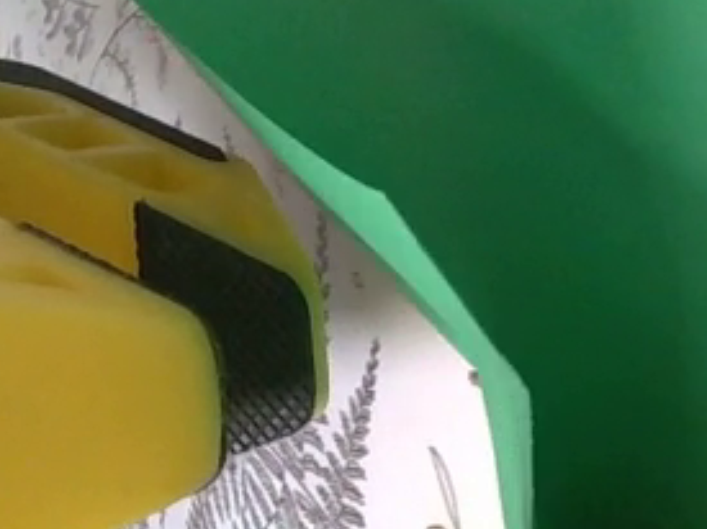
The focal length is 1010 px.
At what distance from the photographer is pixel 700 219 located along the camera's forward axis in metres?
0.083

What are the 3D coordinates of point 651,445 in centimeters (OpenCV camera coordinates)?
(2.7, 1.6, 8.9)

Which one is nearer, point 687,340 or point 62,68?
point 687,340

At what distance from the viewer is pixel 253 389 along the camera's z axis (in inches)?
4.04

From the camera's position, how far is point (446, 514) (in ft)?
0.420

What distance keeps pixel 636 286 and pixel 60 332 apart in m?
0.048

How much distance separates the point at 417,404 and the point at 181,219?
0.148 feet

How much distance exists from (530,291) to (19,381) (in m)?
0.047

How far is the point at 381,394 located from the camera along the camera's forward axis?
0.469ft

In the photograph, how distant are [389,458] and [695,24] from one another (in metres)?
0.079

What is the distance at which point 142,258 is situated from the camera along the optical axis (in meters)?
0.107

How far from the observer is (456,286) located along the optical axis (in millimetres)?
106

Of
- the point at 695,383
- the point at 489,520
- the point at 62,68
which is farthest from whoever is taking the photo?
the point at 62,68

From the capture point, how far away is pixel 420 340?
0.132 meters

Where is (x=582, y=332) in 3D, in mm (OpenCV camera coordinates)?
(22, 7, 95)

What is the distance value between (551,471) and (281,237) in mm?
37

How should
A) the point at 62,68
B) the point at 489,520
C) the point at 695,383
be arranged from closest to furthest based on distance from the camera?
the point at 695,383 < the point at 489,520 < the point at 62,68

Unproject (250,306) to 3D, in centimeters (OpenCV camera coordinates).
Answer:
(-1.0, 0.4, 10.2)

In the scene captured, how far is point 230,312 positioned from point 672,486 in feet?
0.150

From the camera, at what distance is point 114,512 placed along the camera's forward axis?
0.086 metres

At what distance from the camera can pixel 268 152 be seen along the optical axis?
0.176 m
